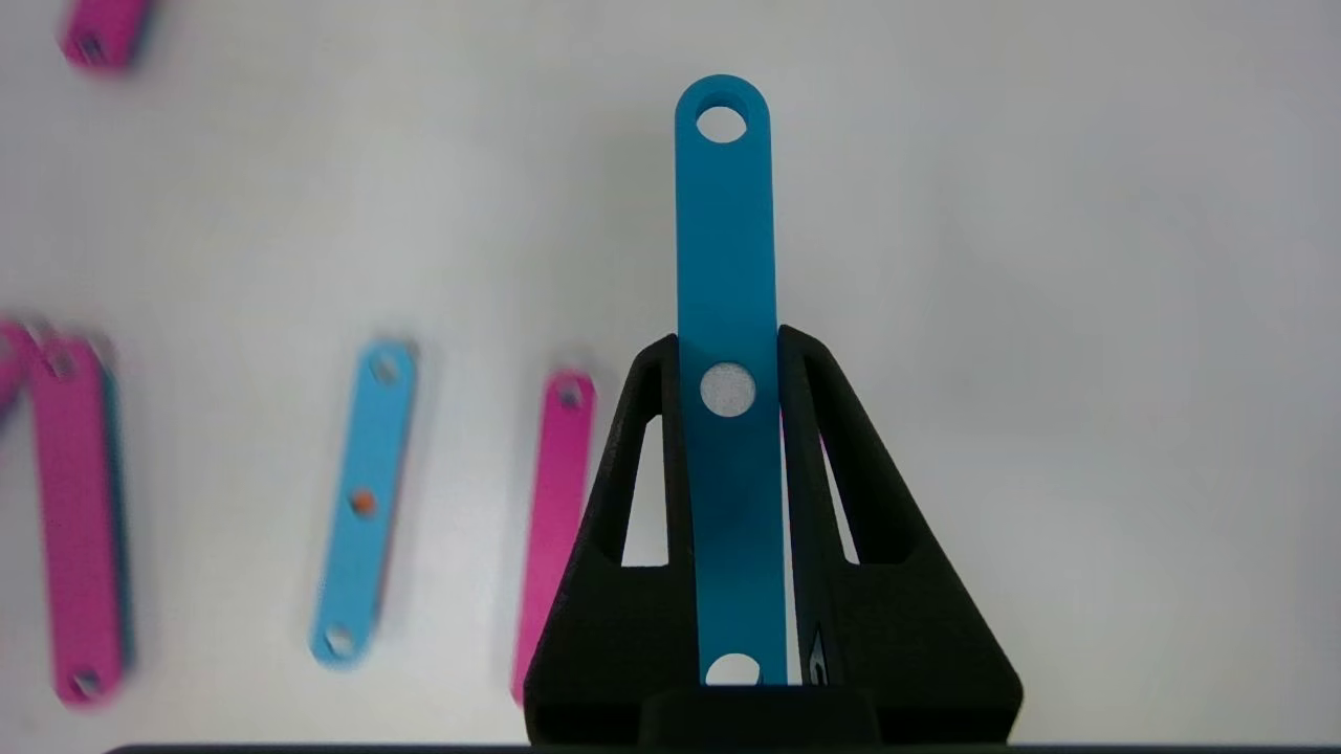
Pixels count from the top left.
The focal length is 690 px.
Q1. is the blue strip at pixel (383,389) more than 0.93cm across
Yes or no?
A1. yes

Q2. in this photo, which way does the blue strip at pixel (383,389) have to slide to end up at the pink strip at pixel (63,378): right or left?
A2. left

